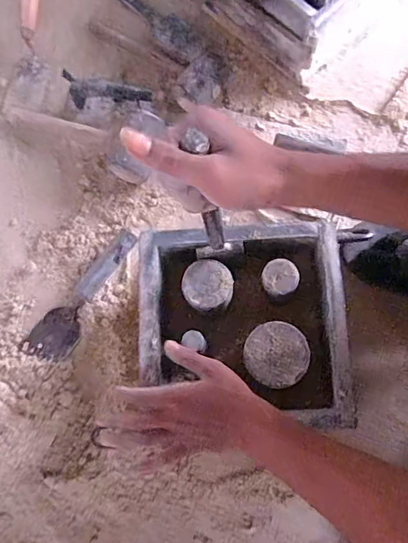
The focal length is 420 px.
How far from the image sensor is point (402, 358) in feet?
1.90

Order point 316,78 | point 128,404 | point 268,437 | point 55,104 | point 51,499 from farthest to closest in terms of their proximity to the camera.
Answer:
point 55,104 → point 316,78 → point 51,499 → point 128,404 → point 268,437

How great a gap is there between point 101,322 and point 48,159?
0.984 feet

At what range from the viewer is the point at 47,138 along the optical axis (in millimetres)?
728

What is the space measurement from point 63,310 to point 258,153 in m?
0.44

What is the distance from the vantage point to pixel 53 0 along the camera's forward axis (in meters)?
0.82

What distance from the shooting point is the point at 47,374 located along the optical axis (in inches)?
23.78

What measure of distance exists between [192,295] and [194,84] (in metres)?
0.35

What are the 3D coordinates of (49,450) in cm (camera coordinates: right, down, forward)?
(-20.0, 23.5, 56.1)

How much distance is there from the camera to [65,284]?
64.4 centimetres

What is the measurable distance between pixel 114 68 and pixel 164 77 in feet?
0.42

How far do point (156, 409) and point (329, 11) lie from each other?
0.56 metres

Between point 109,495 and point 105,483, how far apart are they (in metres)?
0.02

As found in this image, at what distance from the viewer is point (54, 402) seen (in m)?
0.59

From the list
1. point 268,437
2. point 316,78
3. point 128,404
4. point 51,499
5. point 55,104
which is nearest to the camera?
point 268,437

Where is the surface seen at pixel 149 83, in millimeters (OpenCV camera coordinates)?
(-90, -316, 721)

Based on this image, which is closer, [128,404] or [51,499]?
[128,404]

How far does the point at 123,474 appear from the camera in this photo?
0.56 m

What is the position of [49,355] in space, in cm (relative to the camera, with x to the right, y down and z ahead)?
(-21.9, 12.0, 61.8)

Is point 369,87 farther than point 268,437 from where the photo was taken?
Yes

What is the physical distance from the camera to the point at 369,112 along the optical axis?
0.67 metres

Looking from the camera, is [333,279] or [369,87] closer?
[333,279]

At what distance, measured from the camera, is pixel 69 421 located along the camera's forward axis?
0.59 metres
